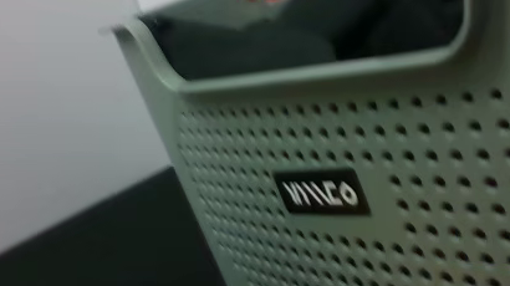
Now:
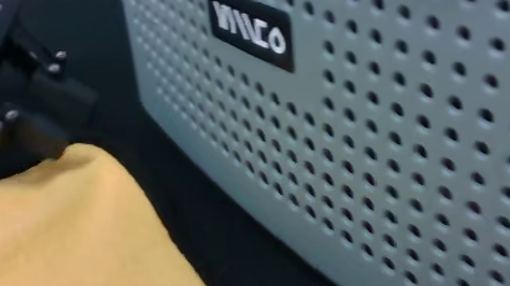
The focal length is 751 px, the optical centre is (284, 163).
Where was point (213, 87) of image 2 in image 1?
[302, 258]
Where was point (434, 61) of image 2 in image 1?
[488, 156]
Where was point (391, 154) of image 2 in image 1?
[480, 249]
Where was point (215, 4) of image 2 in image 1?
[285, 185]
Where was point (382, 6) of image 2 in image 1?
[428, 130]
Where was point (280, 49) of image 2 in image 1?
[353, 199]
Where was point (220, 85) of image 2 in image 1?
[308, 253]
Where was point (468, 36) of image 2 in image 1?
[508, 125]
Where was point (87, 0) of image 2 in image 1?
[157, 240]
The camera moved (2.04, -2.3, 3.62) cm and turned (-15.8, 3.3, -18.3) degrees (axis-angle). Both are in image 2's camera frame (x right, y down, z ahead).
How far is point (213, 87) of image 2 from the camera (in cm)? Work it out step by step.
Same point in image 1: (302, 258)
Lens distortion: small
Without the rotation = (302, 258) rotated by (15.8, -3.3, 18.3) degrees = (261, 47)
Shift in x = 261 - 213 = 48 px
Pixels from centre = 261 - 284 = -23 px
Depth = (focal length · move right - pixels from centre · move ahead) / shift = (751 · 2.04 - (-23) · 3.62) / 48 = (1532.04 - (-83.26)) / 48 = 1615.3 / 48 = 33.7 cm
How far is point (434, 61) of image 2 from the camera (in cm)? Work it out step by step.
Same point in image 1: (488, 156)
Lens distortion: small
Without the rotation = (488, 156) rotated by (15.8, -3.3, 18.3) degrees = (473, 8)
Shift in y = 8 - 61 = -53 px
Pixels from centre = 8 - 163 = -155 px
Depth = (focal length · move down - pixels from centre · move ahead) / shift = (751 · (-2.3) - (-155) · 3.62) / (-53) = (-1727.3 - (-561.1)) / (-53) = -1166.2 / (-53) = 22.0 cm
